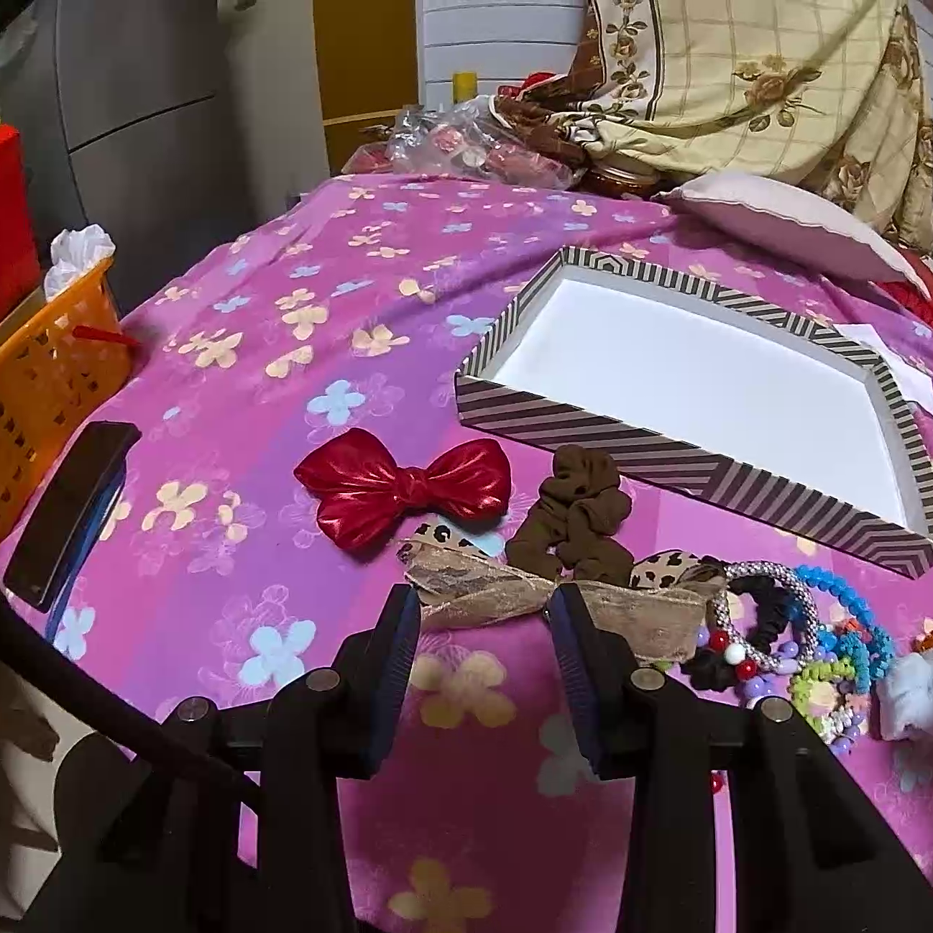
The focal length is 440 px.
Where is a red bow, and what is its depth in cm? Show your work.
Pixel: (363, 491)
Opposite edges: (318, 498), (504, 454)
Size in the image = √((504 − 318)² + (498 − 454)²) = 191 px
True size ≈ 9.9 cm
Depth = focal length × true size ÷ size in the image = 440 × 9.9 ÷ 191 = 22.8 cm
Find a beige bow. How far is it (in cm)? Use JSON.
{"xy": [467, 589], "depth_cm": 16.4}
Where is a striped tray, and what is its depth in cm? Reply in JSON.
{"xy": [647, 456], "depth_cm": 21.6}
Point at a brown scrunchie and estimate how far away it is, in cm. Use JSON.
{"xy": [583, 507], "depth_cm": 19.2}
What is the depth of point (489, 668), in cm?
17.2
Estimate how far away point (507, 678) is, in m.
0.169
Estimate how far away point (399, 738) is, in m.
0.152
